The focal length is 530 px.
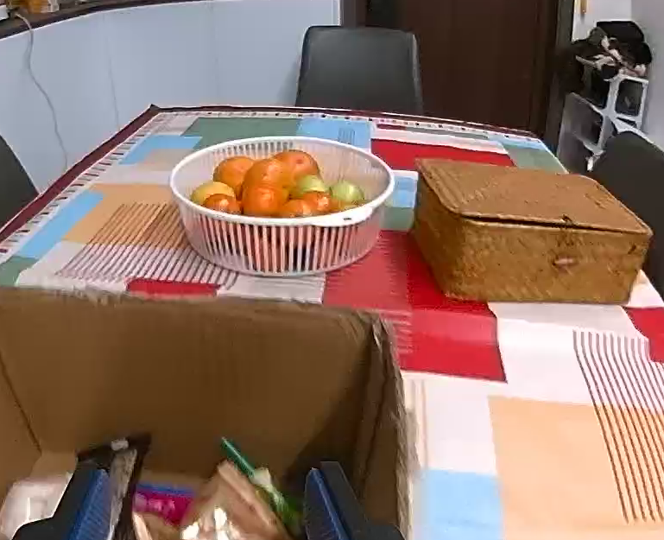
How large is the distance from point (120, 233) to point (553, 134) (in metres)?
2.121

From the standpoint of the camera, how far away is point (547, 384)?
0.441m

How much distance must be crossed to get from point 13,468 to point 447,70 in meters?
2.395

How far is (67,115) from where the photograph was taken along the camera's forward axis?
157.0cm

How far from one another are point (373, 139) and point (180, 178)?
469 millimetres

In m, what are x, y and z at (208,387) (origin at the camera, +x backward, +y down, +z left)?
(-0.282, 0.064, 0.067)

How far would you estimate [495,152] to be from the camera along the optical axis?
38.16 inches

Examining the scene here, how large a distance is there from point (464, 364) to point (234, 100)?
1721mm

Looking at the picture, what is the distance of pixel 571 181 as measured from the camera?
2.023ft

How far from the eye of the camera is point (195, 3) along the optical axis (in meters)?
1.750

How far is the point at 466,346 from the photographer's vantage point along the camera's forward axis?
476 millimetres

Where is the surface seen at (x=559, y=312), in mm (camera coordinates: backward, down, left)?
(-539, 38, -249)

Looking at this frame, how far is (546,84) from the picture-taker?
2.186 metres

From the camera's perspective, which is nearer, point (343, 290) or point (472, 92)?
point (343, 290)

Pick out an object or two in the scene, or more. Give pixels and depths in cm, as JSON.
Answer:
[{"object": "white fruit basket", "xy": [282, 248], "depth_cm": 52.7}, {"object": "closed wicker box", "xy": [533, 239], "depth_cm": 51.0}]

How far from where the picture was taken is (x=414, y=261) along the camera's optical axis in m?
0.599

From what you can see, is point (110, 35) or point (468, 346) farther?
point (110, 35)

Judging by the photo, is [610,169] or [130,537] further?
[610,169]
